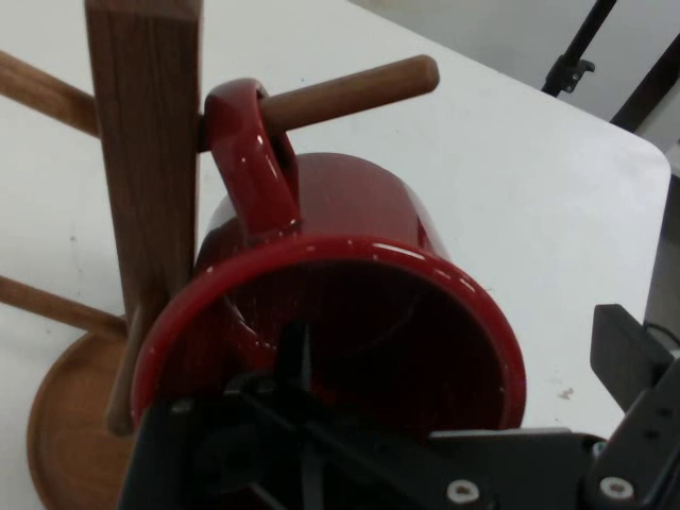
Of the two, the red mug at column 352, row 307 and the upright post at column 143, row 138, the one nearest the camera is the upright post.
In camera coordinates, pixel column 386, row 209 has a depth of 17.0 centimetres.
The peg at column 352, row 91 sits 15.1 centimetres from the camera.
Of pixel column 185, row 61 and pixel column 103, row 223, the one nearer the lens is pixel column 185, row 61.
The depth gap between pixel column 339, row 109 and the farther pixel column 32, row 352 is 24.2 centimetres.
